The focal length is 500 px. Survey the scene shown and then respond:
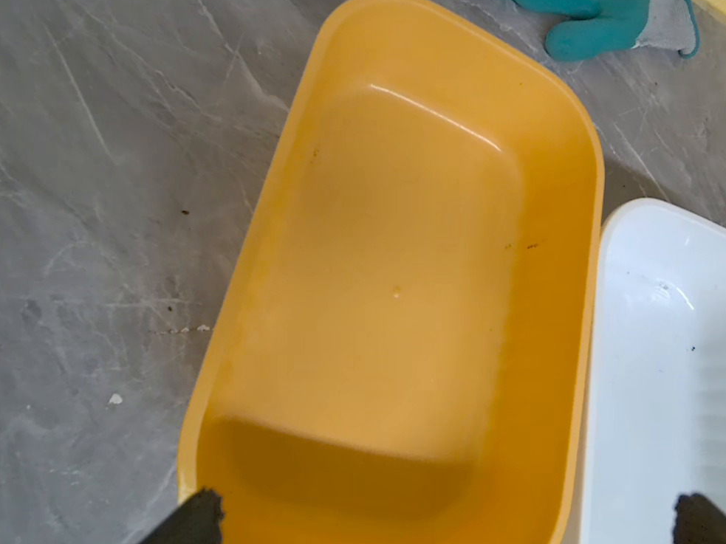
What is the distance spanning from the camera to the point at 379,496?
252mm

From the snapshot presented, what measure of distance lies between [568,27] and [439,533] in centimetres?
31.4

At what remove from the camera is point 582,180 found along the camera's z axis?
0.258 metres

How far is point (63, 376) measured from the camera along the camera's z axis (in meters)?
0.229

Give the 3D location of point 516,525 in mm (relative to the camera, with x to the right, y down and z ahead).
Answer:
(71, 108, 224)

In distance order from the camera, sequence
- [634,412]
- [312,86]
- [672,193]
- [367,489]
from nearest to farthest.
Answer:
[312,86] → [367,489] → [634,412] → [672,193]

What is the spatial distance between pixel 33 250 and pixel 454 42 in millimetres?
213

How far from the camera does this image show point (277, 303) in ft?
0.835

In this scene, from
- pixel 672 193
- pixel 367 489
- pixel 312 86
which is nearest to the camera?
pixel 312 86

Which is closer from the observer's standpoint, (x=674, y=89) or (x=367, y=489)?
(x=367, y=489)

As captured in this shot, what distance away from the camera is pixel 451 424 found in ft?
0.882

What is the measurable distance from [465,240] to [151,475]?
188mm

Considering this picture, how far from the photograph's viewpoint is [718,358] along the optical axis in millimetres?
317

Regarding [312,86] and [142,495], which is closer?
[312,86]

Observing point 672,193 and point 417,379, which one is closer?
point 417,379

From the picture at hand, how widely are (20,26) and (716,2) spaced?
0.569 metres

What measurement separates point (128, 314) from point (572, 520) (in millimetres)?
216

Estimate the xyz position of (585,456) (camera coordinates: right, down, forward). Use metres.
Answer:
(0.103, 0.079, 0.219)

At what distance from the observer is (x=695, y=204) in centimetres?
36.2

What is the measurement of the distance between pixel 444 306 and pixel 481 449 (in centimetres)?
7.5

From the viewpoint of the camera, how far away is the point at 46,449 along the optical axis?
0.224 m

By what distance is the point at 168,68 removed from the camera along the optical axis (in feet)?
0.857

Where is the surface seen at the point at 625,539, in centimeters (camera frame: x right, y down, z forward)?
(16.1, 15.3, 28.9)
